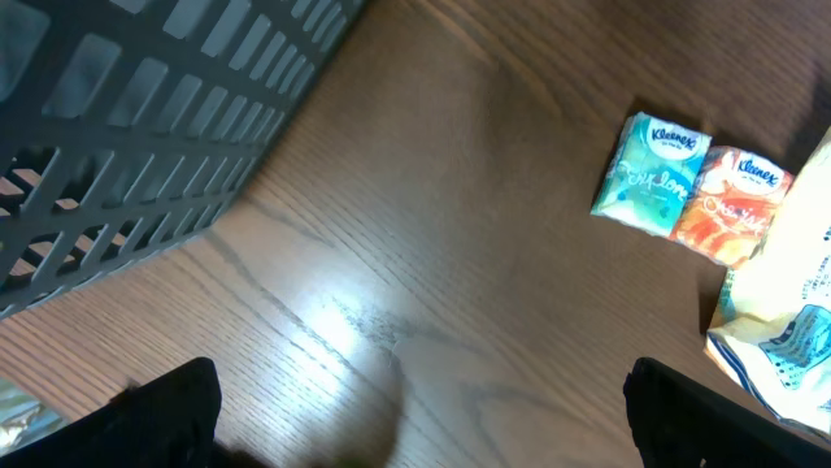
Need to align with the grey basket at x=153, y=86: what's my horizontal and vertical correction, in meters? Roughly is fine. Number only. Count right and up as positive. -> [-0.10, 0.05]
Tell the distance of the fingers tips to the green packet at x=30, y=421. (Unit: meters) Roughly is fine. Number only. -> 0.44
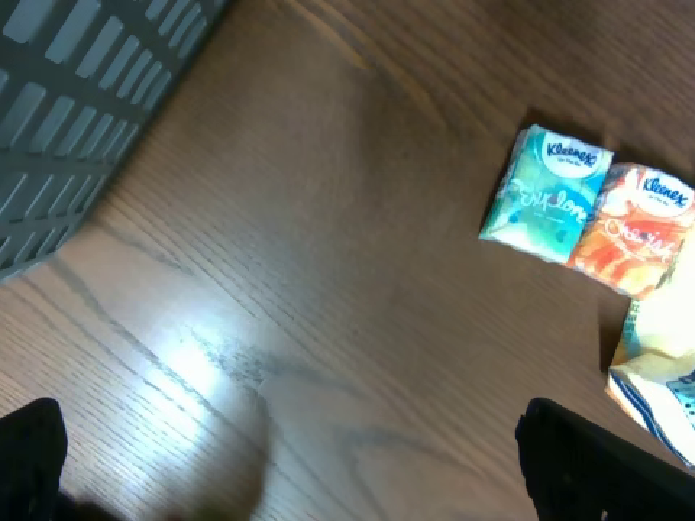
Tell the distance of the fingers tips to the teal packet at x=539, y=217. (Unit: meters) Roughly is fine. Number only. -> 0.25
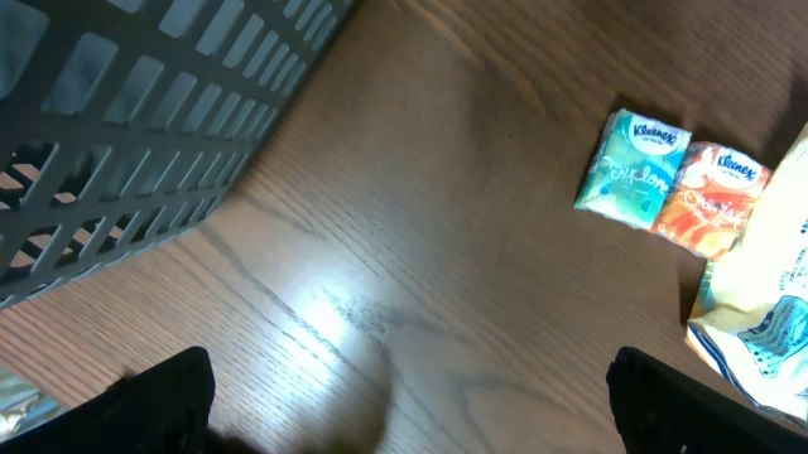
Tell the distance of the fingers tips to the green packet at x=644, y=145. (Unit: meters) Roughly is fine. Number only. -> 0.27
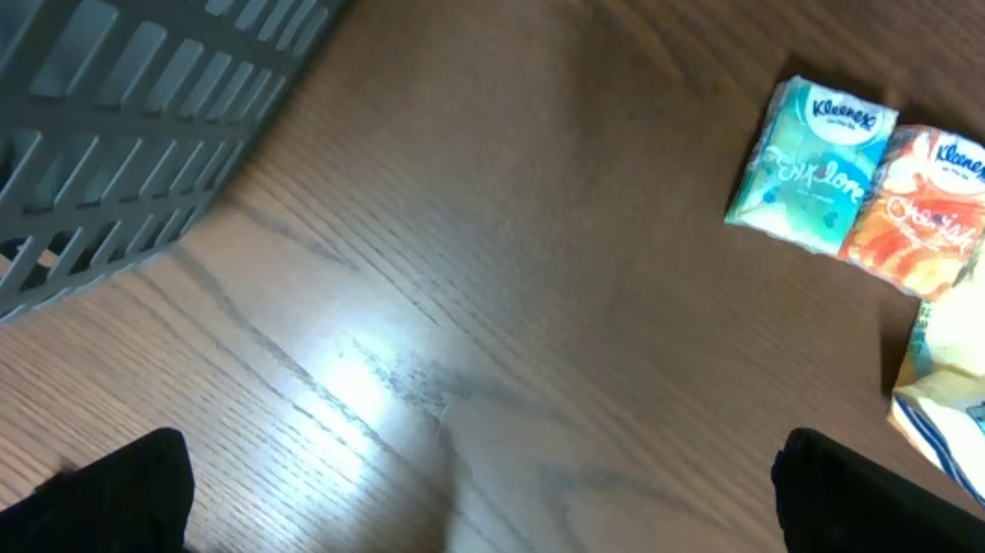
Tell the distance of the fingers tips to the grey basket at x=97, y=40. (Unit: meters) Roughly is fine. Number only. -> 0.14
